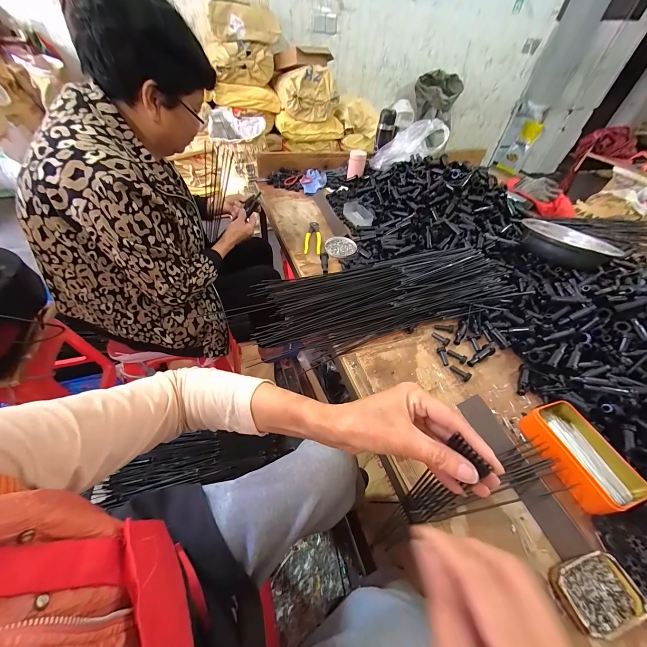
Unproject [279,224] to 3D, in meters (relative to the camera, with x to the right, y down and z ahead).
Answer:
(-0.139, -0.308, 0.854)

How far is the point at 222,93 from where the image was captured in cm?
169.9

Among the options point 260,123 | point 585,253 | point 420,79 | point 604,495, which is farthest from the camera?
point 420,79

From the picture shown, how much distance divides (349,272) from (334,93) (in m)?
1.731

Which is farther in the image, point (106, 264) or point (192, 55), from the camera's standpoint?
point (106, 264)

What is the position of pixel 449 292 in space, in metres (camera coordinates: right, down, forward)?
(0.276, -0.068, 0.599)

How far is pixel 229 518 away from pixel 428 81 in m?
2.913

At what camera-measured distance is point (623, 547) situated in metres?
0.347

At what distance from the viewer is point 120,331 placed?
0.732 metres

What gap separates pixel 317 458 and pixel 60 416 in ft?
1.160

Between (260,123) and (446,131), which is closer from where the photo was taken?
(446,131)

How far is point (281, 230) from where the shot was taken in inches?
32.97

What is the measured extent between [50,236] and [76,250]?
4.6 cm

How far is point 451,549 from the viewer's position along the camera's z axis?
175 millimetres

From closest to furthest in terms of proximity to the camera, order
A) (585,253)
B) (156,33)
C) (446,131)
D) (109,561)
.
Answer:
(109,561), (156,33), (585,253), (446,131)

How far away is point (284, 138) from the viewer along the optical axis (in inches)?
74.64

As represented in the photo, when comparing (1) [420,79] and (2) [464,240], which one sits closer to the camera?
(2) [464,240]

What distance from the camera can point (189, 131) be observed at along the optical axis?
59.8cm

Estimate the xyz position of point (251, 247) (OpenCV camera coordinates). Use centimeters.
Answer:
(-27.5, -28.7, 103.7)

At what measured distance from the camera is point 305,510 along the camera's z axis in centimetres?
44.2

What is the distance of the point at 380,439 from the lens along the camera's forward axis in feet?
0.774

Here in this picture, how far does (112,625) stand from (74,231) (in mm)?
636

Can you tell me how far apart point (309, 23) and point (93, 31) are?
7.238 feet
